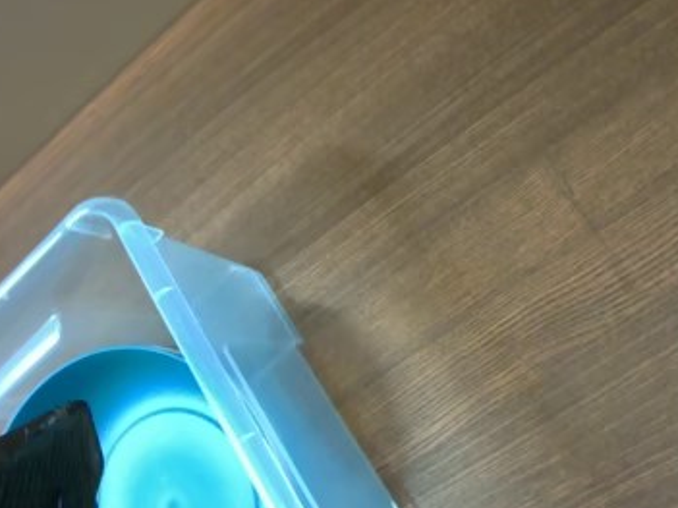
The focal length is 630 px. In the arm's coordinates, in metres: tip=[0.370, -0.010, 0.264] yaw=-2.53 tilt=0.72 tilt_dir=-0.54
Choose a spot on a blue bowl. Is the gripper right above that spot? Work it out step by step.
Blue bowl: pixel (180, 507)
Going straight down, the gripper lands at: (582, 371)
Offset right in the image ~ -0.237 m
Offset up in the image ~ -0.084 m
Image right, in the arm's axes = (cos(yaw), sin(yaw)) = (cos(-2.53), sin(-2.53)) = (-0.819, -0.574)
Image up, in the arm's axes = (-sin(yaw), cos(yaw)) = (0.574, -0.819)
Move = offset right * image right + offset up * image up = -0.237 * (-0.819, -0.574) + (-0.084) * (0.574, -0.819) = (0.146, 0.205) m
Target = tip + move = (0.370, -0.010) + (0.146, 0.205) = (0.516, 0.195) m
Distance to move = sqrt(0.146**2 + 0.205**2) = 0.252 m
Lined up (within 0.02 m)? 0.252 >= 0.02, so no
